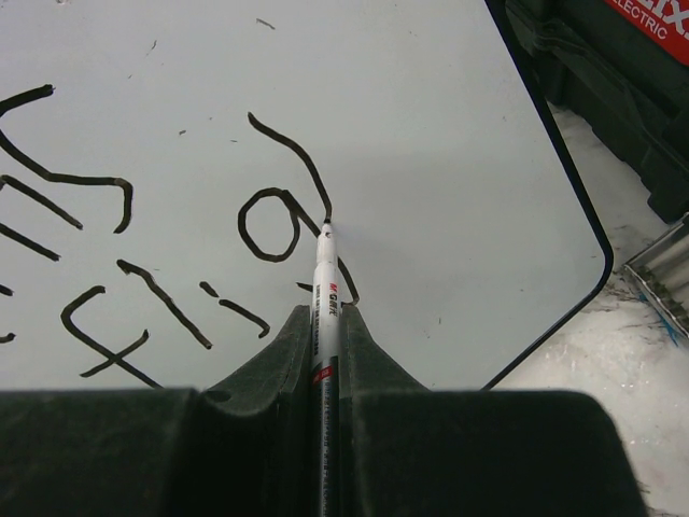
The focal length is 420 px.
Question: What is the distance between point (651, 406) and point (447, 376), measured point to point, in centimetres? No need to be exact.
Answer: Approximately 13 cm.

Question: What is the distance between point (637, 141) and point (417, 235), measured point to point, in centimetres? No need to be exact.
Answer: Approximately 13 cm.

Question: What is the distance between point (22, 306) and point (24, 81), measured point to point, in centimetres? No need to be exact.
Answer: Approximately 8 cm.

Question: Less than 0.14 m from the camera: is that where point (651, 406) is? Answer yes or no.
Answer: No.

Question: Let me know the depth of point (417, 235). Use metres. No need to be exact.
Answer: Approximately 0.20 m.

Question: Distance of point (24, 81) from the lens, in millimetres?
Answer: Approximately 128 mm.

